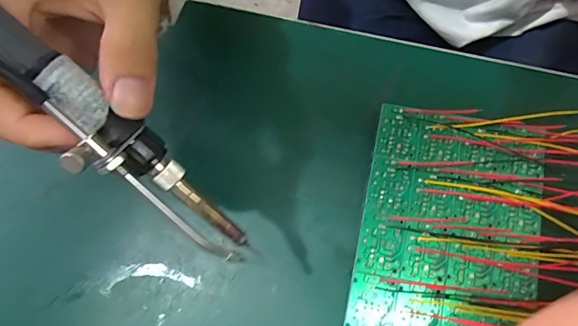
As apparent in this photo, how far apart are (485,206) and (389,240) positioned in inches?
2.37

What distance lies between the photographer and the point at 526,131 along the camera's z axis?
0.23 metres

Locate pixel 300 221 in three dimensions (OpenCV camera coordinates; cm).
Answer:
(0.8, 3.6, 25.0)

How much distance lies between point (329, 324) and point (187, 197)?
110mm

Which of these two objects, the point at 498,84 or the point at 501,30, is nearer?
the point at 498,84

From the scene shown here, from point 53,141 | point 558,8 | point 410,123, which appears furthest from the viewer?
point 558,8

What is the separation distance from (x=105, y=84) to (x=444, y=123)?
180 millimetres

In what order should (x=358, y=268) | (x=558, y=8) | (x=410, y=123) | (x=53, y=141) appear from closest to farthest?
(x=53, y=141), (x=358, y=268), (x=410, y=123), (x=558, y=8)

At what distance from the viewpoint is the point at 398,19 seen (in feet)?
1.26

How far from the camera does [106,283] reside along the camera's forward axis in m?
0.26

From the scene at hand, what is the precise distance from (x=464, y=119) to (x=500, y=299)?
0.356ft

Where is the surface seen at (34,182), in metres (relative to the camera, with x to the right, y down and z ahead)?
(-0.148, 0.012, 0.275)

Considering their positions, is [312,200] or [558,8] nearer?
[312,200]

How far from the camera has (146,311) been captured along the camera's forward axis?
25.2 cm

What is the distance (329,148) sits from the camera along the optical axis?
26.9cm

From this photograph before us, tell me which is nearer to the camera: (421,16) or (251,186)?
(251,186)

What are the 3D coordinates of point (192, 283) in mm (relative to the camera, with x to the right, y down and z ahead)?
(-54, 71, 251)

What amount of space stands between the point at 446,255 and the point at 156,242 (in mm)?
171

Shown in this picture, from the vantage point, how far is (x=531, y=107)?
26.8 cm

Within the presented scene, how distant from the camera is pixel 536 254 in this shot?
211 millimetres

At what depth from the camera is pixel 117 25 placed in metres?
0.17

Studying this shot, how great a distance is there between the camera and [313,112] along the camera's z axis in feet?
0.91
